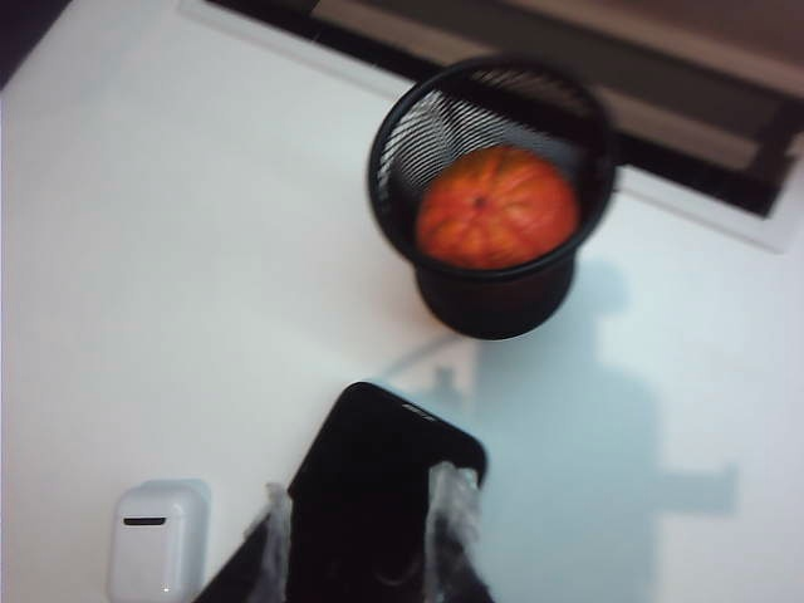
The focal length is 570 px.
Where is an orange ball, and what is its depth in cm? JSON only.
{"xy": [498, 207], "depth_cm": 21.3}
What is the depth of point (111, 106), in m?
0.376
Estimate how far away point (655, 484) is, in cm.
25.3
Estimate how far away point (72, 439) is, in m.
0.315
